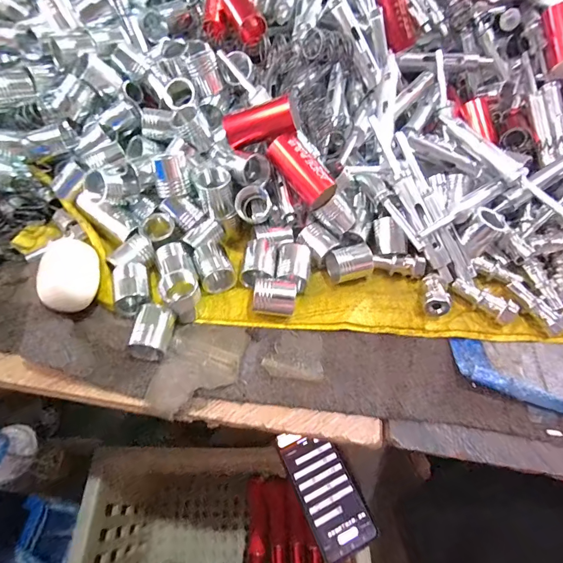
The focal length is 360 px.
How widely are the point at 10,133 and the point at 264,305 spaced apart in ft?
0.931

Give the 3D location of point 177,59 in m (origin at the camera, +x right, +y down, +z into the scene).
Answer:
(-0.101, -0.215, 0.353)

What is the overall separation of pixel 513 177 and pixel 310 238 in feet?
0.649

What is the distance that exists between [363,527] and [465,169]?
431 mm

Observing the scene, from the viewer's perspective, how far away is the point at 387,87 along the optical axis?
352 millimetres

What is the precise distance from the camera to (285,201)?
320 mm

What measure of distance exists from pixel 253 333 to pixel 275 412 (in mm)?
63

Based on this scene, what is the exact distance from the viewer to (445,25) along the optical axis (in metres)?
0.416

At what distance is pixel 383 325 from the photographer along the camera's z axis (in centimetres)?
30.0

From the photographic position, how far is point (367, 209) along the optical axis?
13.58 inches

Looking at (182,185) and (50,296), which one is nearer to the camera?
(50,296)

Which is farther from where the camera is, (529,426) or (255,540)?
(255,540)

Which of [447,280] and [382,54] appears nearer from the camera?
[447,280]

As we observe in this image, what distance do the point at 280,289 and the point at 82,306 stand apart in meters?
0.151

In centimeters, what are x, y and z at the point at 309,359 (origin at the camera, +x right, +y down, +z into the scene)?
(2.1, 6.0, 28.1)

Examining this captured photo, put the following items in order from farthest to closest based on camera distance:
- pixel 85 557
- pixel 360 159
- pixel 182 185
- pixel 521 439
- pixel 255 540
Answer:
pixel 255 540 > pixel 85 557 > pixel 360 159 > pixel 182 185 > pixel 521 439

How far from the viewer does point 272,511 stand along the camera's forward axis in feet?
2.170

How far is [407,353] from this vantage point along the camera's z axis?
0.289 meters

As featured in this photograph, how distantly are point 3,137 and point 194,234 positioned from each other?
7.62 inches

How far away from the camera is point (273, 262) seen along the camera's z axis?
30.6cm

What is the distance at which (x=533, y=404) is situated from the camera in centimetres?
26.3

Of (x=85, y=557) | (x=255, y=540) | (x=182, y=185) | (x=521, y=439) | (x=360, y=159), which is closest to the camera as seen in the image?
(x=521, y=439)

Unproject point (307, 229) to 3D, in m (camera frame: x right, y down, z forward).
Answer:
(0.023, -0.047, 0.331)
